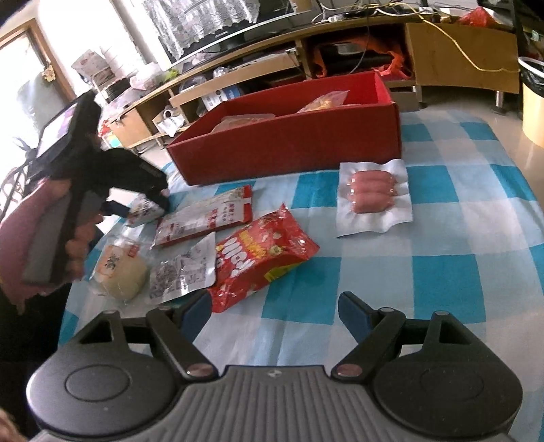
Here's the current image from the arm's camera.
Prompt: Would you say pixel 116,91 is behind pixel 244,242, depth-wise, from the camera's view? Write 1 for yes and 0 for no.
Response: 1

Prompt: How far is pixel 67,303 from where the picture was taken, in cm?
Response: 28.1 centimeters

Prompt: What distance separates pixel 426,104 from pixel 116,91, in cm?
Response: 188.7 centimeters

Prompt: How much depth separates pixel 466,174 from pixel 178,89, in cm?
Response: 83.4 centimeters

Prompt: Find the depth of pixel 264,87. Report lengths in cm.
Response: 104.6 centimeters

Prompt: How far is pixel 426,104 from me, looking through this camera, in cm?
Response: 76.3 centimeters

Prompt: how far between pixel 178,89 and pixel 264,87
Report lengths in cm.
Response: 42.7 centimeters

